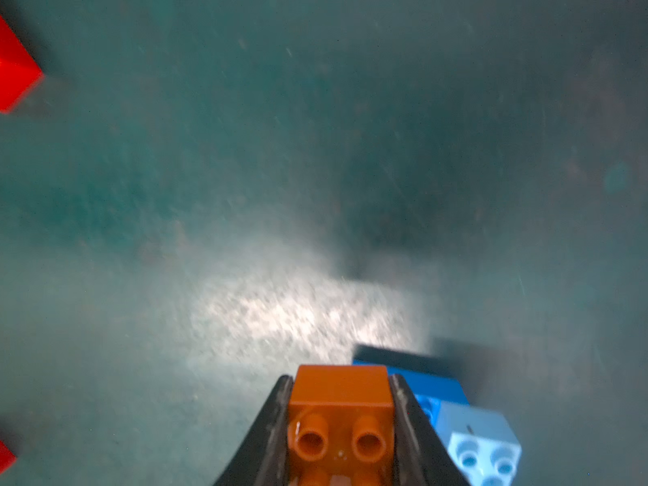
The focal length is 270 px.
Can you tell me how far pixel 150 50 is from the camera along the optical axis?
0.463 ft

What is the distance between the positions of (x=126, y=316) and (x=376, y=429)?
171mm

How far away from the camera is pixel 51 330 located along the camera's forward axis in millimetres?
180

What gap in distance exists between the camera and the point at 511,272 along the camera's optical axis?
0.148 metres

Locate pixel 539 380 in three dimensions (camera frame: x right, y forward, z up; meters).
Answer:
(0.127, 0.158, -0.075)

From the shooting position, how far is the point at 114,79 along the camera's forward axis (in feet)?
0.477

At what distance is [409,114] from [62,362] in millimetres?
258

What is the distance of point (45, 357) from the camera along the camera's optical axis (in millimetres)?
184

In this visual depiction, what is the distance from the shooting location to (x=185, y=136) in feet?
0.486

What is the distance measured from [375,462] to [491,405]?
0.131 metres

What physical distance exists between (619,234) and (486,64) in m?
0.109

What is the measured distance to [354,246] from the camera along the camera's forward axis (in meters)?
0.152

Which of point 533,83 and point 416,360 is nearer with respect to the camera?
point 533,83

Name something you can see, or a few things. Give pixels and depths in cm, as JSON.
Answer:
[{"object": "orange brick", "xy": [340, 414], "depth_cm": 7.4}]

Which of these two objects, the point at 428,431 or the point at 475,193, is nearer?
the point at 428,431

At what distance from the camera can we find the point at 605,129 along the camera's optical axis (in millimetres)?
130

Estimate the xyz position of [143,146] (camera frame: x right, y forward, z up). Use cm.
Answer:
(-9.9, 15.1, 4.9)

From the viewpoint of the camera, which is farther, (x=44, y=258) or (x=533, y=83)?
(x=44, y=258)
